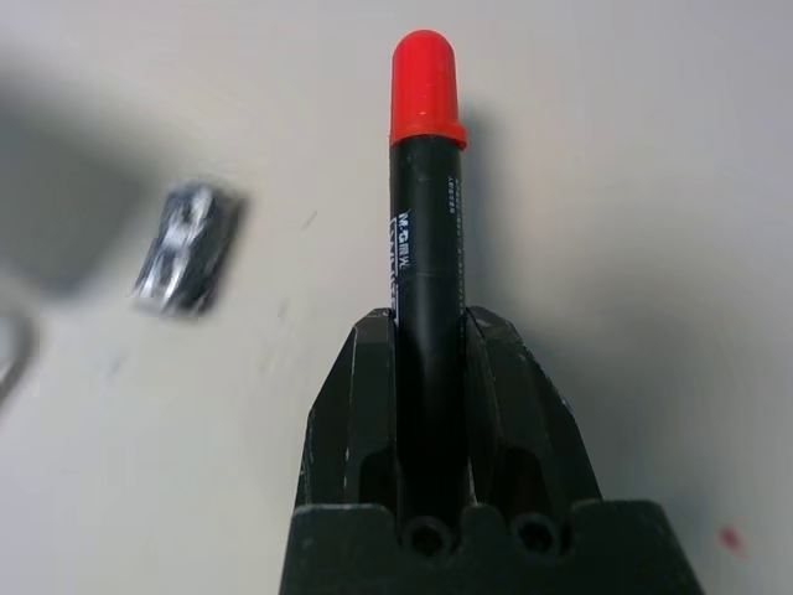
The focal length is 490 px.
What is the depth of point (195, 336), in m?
0.158
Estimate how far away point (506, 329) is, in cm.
10.7
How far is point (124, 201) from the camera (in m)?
0.171
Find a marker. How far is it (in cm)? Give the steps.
Pixel: (428, 133)
Edge pixels: (392, 278), (462, 278)
Apparent size = 462 - 392 = 70 px
True size ≈ 1.7 cm
Distance from the camera = focal length × true size / apparent size = 490 × 1.7 / 70 = 11.9 cm
